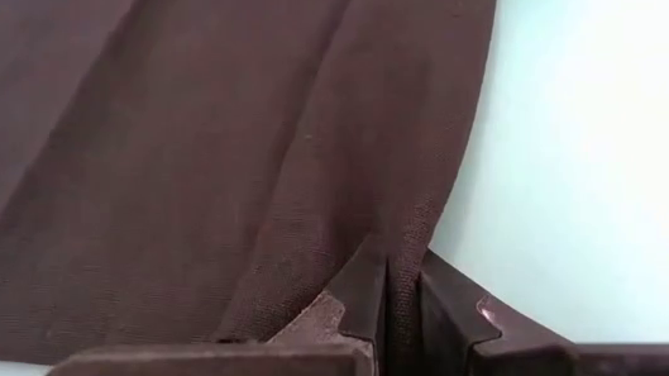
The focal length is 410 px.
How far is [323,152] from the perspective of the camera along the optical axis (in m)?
0.131

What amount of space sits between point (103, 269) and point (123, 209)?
0.065 ft

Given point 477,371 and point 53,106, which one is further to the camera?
point 53,106

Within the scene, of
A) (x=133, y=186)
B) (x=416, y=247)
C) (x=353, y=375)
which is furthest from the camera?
(x=133, y=186)

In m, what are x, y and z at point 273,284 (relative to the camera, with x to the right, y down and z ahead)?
(-0.017, 0.028, 0.119)

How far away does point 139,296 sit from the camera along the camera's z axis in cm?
12.6

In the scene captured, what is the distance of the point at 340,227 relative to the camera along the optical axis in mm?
122

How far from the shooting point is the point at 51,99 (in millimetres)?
156

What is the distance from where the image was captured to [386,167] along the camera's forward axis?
0.406 feet

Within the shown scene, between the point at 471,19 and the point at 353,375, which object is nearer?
the point at 353,375

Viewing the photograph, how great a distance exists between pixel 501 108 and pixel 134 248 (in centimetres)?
12.9

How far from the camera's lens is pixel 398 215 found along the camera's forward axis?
0.115 m

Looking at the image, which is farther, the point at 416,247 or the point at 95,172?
the point at 95,172

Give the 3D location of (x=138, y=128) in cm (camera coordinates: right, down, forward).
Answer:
(-7.0, -2.1, 15.0)

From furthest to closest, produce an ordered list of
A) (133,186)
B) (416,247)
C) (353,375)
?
(133,186) > (416,247) > (353,375)

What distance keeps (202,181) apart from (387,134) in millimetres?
63

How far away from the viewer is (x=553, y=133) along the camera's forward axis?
0.131m

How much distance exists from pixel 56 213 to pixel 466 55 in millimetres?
148

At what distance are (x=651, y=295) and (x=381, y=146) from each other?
3.42 inches

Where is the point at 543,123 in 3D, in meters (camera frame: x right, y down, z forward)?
(0.070, -0.022, 0.133)

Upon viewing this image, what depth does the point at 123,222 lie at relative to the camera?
0.448 ft

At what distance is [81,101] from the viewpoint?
154 mm

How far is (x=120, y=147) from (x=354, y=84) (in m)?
0.085
